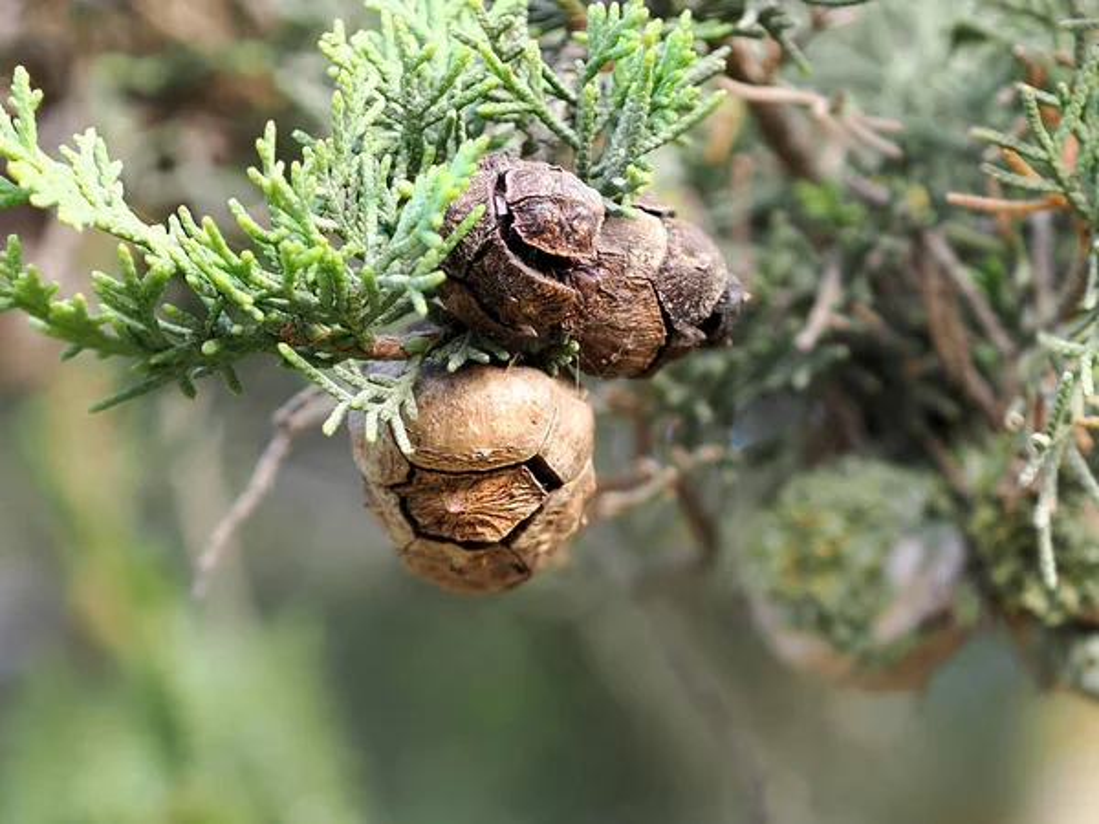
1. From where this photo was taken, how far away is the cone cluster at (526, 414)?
Somewhere near 0.143 m.
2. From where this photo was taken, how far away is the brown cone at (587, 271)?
Somewhere near 0.142 m.
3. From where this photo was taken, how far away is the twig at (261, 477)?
Somewhere near 0.175 m.
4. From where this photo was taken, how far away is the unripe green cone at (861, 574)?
Somewhere near 0.202 m.
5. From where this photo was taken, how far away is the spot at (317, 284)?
Somewhere near 0.137 m.
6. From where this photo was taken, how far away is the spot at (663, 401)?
Somewhere near 0.203 m.
